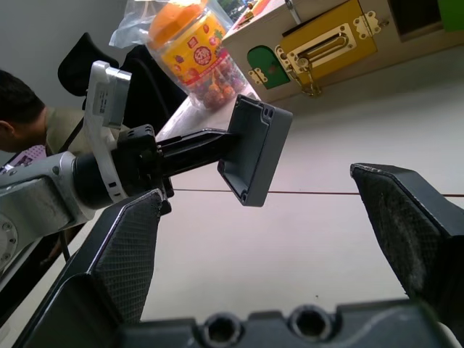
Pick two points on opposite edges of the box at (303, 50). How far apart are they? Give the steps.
Real size ≈ 26.2 cm
Edges: (228, 50), (436, 50)
Apparent size = 436 − 228 = 208 px
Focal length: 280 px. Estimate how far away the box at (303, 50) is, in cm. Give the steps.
Distance = focal length × real size ÷ apparent size = 280 × 26.2 ÷ 208 = 35.3 cm
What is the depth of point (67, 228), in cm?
22.0
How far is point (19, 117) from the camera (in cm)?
87.9
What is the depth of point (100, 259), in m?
0.06
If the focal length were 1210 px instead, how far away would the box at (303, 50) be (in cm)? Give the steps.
Distance = focal length × real size ÷ apparent size = 1210 × 26.2 ÷ 208 = 152.4 cm
